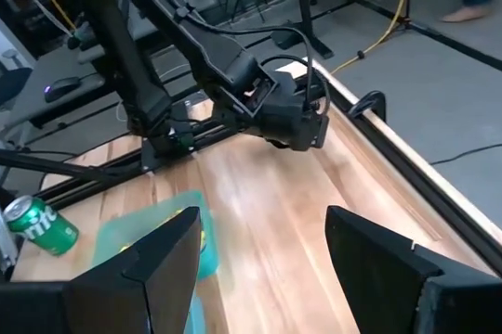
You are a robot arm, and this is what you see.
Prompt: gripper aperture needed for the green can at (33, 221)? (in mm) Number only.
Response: 65

